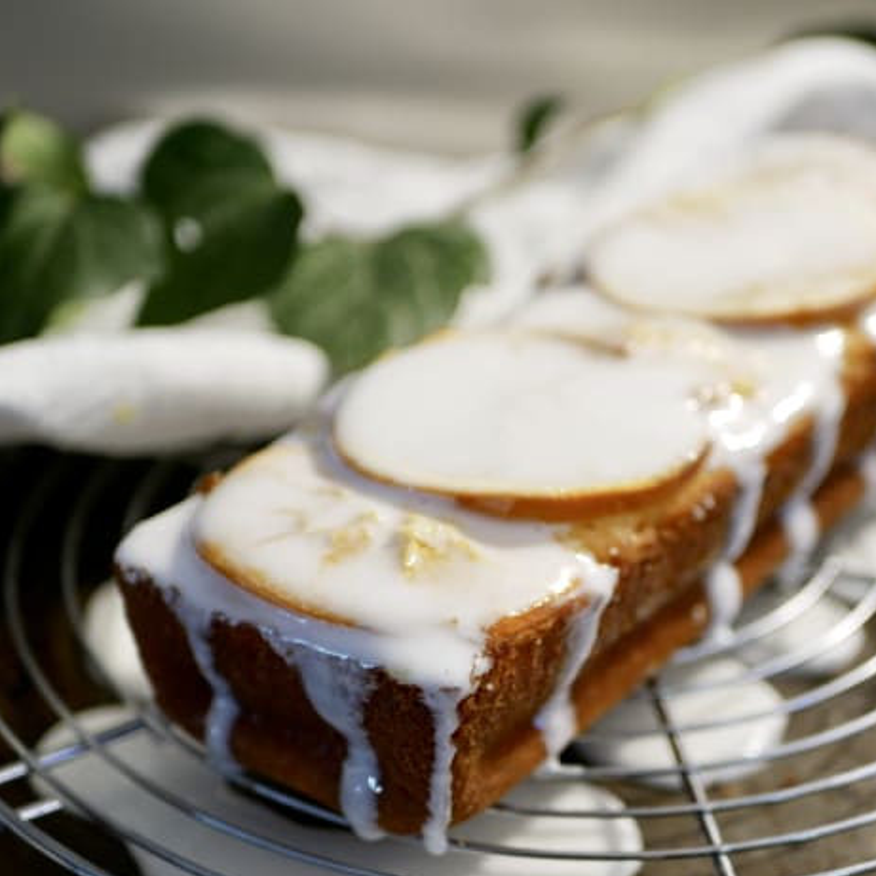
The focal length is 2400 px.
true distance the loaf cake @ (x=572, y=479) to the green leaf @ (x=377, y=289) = 0.129 metres
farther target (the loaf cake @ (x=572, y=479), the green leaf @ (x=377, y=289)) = the green leaf
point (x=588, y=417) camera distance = 0.477 metres
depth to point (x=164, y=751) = 0.490 metres
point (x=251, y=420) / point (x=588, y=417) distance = 0.110 metres
